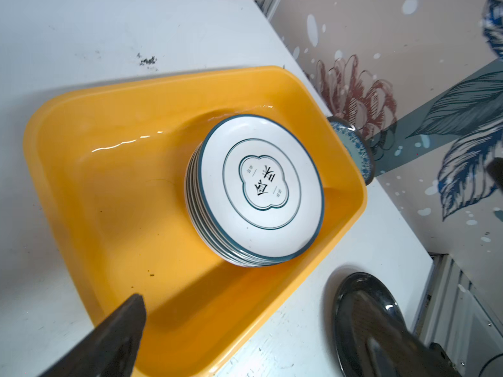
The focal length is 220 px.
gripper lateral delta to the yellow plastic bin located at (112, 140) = 154 mm to the left
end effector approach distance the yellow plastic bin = 177 mm
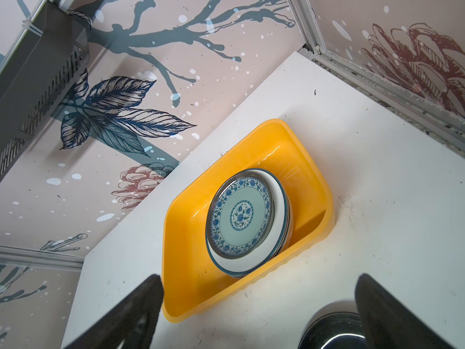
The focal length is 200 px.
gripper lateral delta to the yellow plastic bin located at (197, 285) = 132 mm to the left
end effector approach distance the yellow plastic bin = 206 mm
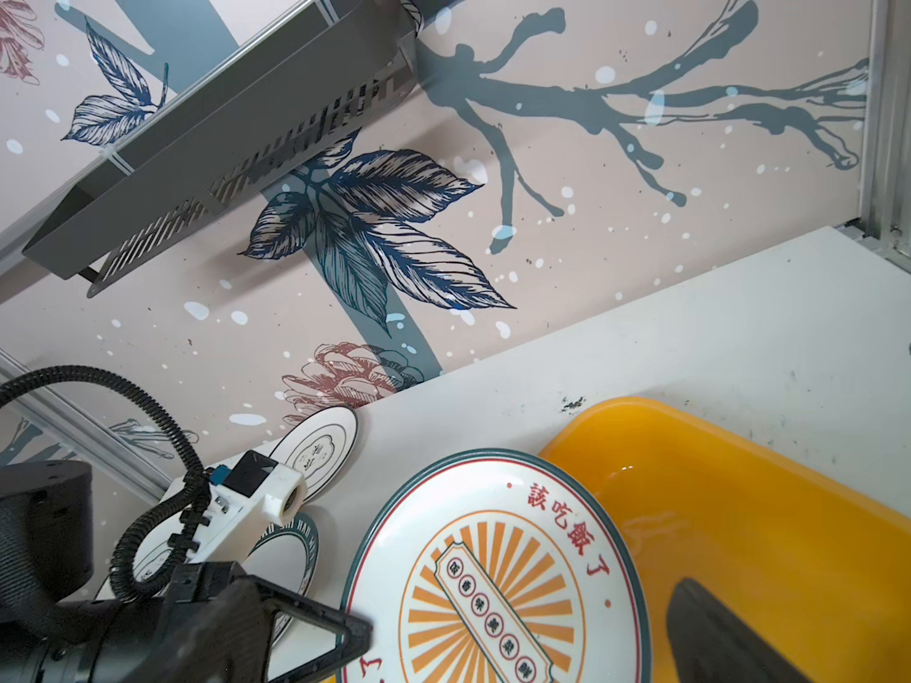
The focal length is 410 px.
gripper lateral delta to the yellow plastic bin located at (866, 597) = 237 mm to the right
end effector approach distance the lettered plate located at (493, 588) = 103 mm
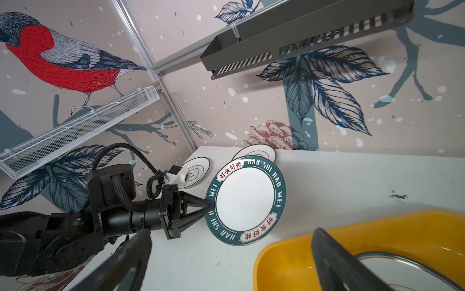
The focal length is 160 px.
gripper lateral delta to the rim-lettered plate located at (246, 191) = 30 mm to the right
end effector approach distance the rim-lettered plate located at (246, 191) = 213 mm
